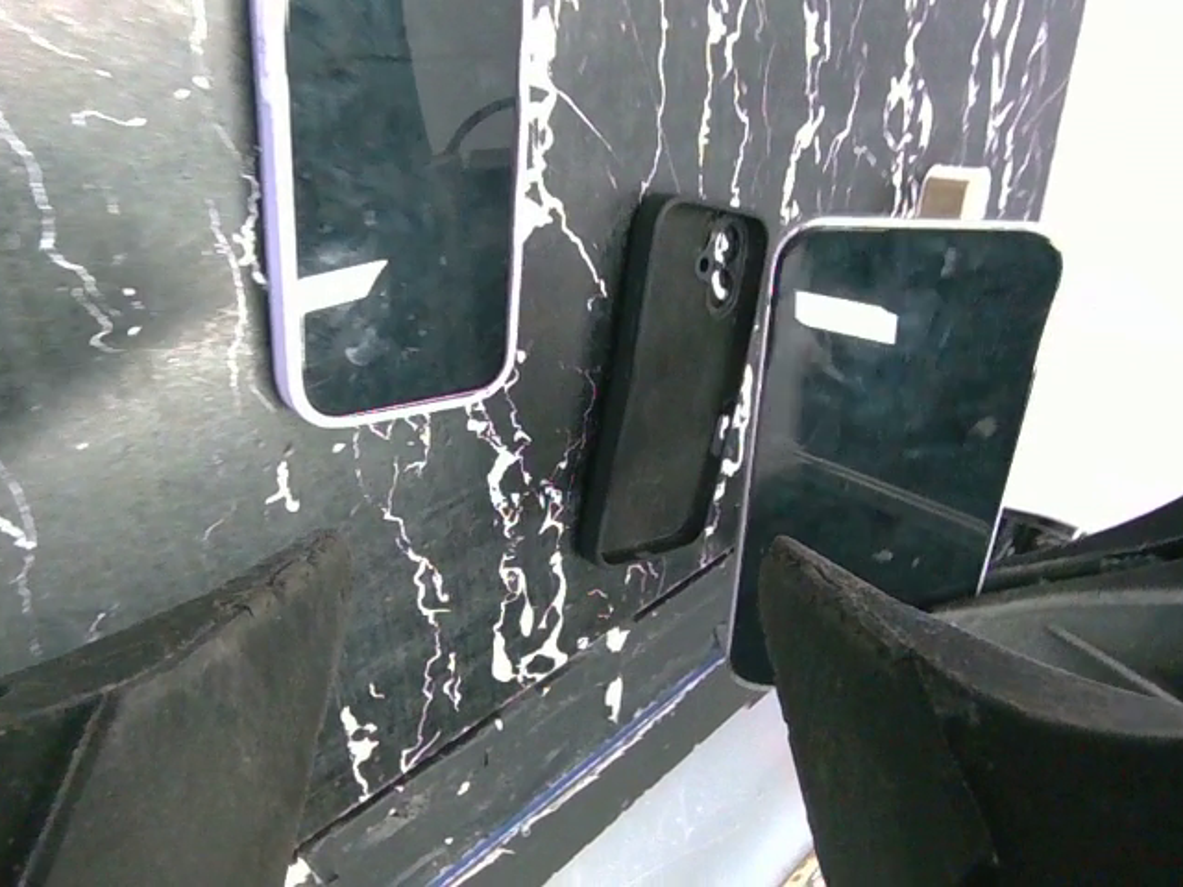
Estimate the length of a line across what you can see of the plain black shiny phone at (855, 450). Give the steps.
Real size: about 6.8 cm
Endpoints: (753, 437), (1008, 470)
Size in pixels = sqrt((1008 - 753)^2 + (470 - 437)^2) = 257 px
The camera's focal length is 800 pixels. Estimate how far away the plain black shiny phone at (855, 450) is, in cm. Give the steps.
Depth = focal length * real size / size in pixels = 800 * 6.8 / 257 = 21.2 cm
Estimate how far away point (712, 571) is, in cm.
41.8
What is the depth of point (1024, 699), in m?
0.071
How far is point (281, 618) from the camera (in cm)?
11.1
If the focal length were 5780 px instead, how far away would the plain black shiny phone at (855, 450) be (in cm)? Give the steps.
Depth = focal length * real size / size in pixels = 5780 * 6.8 / 257 = 152.9 cm
